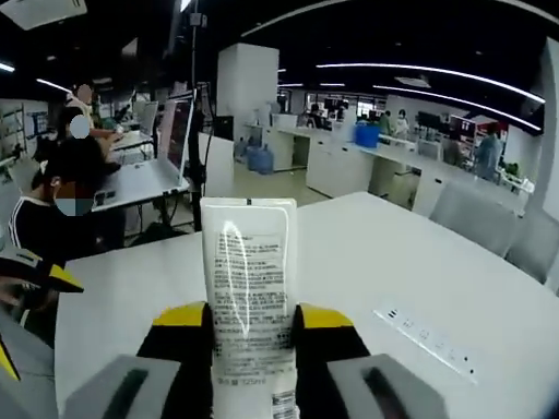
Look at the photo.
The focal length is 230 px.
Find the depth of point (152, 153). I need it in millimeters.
Roughly 1400 mm.

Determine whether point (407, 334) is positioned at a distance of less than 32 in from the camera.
Yes.

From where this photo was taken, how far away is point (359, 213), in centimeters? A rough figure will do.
Roughly 81 cm.

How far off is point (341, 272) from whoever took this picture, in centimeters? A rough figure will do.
Roughly 50 cm.

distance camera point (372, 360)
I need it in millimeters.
Roughly 58 mm.

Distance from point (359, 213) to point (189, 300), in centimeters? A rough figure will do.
Roughly 65 cm.

